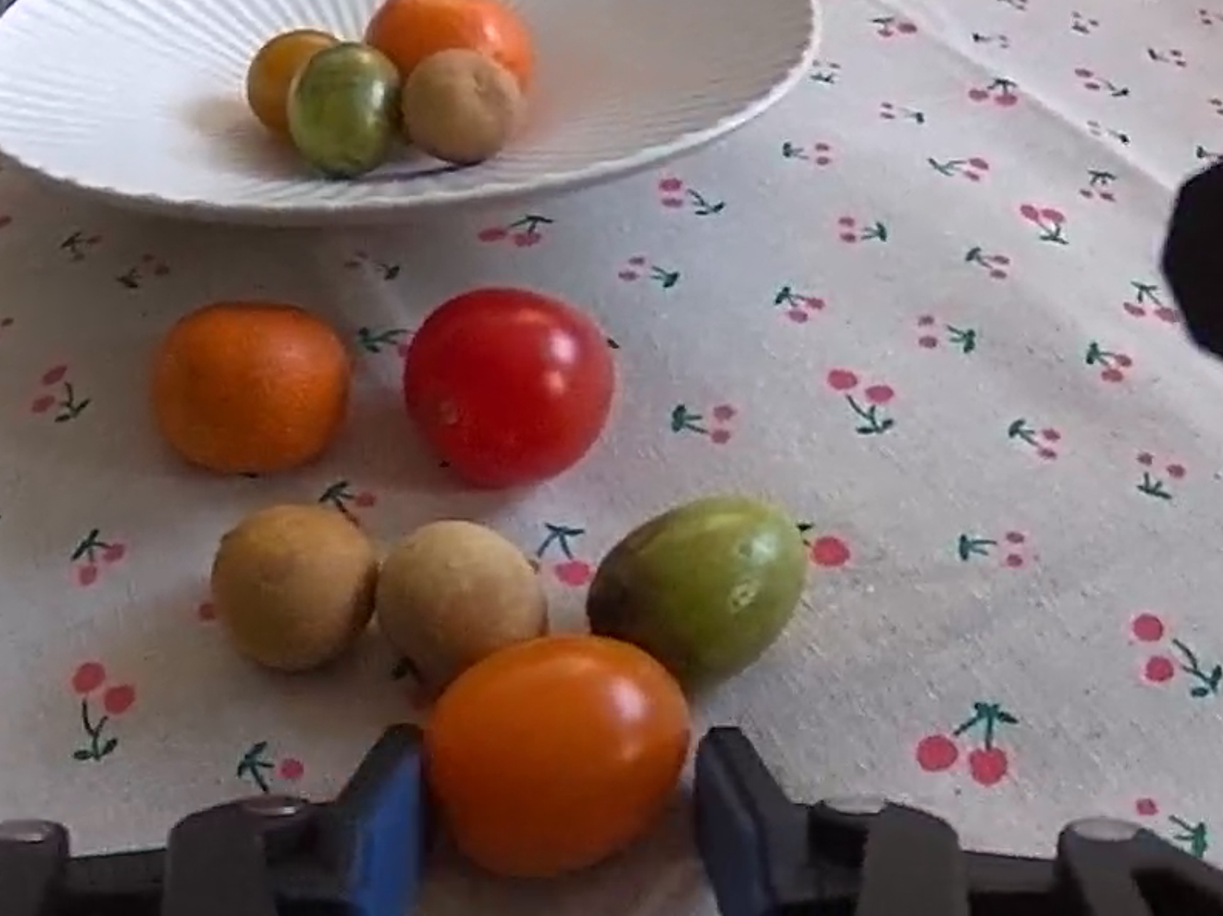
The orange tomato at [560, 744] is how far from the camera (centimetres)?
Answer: 15 cm.
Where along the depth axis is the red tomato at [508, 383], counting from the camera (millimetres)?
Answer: 198 mm.
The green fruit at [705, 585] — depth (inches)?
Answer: 7 in.
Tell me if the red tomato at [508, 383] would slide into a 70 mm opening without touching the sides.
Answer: Yes.
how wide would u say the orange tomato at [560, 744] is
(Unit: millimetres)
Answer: 36 mm.
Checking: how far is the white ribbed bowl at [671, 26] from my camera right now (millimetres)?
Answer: 292 mm.
